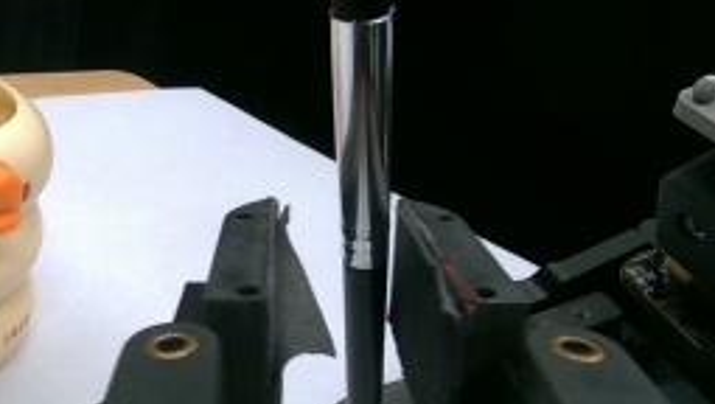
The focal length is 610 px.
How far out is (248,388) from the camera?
7.6 cm

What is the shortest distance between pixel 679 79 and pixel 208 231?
0.930 m

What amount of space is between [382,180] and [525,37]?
3.656ft

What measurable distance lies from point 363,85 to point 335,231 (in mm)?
364

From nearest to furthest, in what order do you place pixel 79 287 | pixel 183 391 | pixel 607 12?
pixel 183 391
pixel 79 287
pixel 607 12

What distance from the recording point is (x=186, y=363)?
0.064 m

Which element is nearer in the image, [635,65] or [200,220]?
[200,220]

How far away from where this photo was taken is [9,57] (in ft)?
6.828

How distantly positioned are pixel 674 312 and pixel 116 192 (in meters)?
0.308

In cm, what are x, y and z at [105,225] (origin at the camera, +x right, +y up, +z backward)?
(-14.3, -1.3, -32.9)

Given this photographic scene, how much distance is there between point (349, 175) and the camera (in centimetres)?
7.7

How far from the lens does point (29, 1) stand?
2.048m

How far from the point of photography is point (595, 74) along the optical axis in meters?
1.086

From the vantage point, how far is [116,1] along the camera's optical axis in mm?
1362

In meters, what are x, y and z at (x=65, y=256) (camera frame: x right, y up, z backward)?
(-0.149, -0.028, -0.292)

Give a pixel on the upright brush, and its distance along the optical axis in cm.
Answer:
(363, 169), 7.7 cm

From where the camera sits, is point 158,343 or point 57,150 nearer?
point 158,343

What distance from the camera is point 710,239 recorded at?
0.529ft
